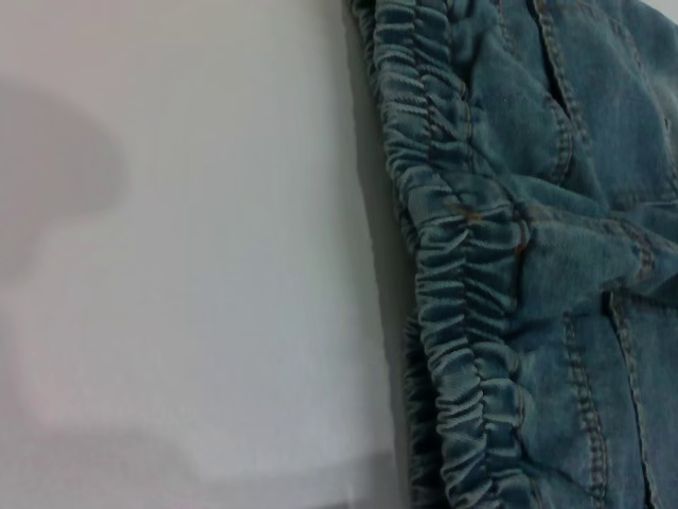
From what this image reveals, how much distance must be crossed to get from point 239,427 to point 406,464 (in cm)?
8.5

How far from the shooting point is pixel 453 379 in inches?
10.66

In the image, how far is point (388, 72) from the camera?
12.74 inches

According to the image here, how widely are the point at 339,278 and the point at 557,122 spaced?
16.4cm

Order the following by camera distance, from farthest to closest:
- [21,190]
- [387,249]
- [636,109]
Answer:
[636,109] > [387,249] > [21,190]

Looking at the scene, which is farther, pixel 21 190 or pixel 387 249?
pixel 387 249

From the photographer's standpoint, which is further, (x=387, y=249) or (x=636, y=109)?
(x=636, y=109)

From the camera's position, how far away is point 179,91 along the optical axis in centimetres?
27.7

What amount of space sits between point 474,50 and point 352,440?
22.0 centimetres

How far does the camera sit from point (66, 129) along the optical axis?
245mm

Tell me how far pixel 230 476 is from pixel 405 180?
0.152 m

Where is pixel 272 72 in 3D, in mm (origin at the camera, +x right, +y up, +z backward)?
(-27, 88, -308)

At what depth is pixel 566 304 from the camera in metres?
0.314

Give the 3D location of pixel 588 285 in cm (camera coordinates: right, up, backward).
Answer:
(12.8, -1.3, -32.2)

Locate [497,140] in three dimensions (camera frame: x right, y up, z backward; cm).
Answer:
(8.9, 6.3, -34.4)

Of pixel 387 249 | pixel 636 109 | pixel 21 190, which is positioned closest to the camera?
pixel 21 190

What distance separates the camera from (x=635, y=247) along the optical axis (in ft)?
1.132

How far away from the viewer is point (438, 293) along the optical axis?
28.4 cm

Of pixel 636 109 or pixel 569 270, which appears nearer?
pixel 569 270

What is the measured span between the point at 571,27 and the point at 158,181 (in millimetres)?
296

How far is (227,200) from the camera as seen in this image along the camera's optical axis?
0.905 feet

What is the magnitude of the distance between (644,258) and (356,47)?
0.190m

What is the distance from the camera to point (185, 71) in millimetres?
281
